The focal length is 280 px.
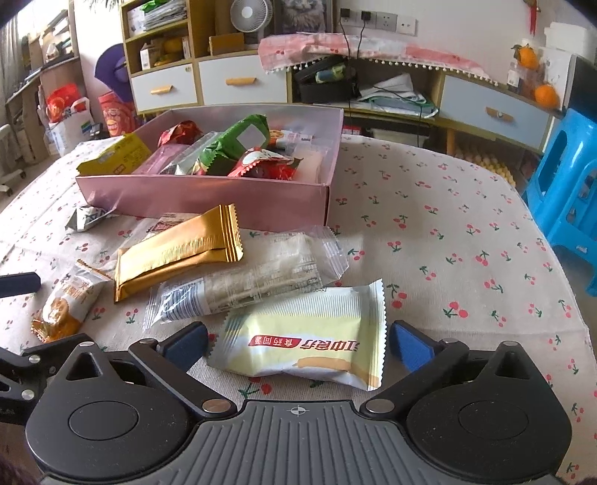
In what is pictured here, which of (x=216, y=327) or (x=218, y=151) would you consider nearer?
(x=216, y=327)

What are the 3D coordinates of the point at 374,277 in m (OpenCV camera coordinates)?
(0.049, 0.013, 0.175)

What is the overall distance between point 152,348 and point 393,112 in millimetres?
959

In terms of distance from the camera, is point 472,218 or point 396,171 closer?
point 472,218

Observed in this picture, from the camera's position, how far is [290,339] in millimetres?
128

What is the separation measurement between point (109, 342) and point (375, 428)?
16.1 cm

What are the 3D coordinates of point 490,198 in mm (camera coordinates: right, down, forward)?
(209, -65, 248)

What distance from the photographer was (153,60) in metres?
0.88

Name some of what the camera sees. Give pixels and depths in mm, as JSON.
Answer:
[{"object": "pale yellow snack packet", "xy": [309, 343], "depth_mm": 125}]

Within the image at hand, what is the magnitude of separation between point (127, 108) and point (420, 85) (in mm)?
1369

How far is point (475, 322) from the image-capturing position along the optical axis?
0.479ft

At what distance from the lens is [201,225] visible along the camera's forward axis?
157mm

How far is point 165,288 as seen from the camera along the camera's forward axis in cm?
15.6

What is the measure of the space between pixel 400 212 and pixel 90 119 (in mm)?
1897

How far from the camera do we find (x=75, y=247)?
0.20 metres

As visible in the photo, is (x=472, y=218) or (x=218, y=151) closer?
(x=218, y=151)

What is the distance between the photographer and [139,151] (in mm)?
253

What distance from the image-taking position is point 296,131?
12.97 inches
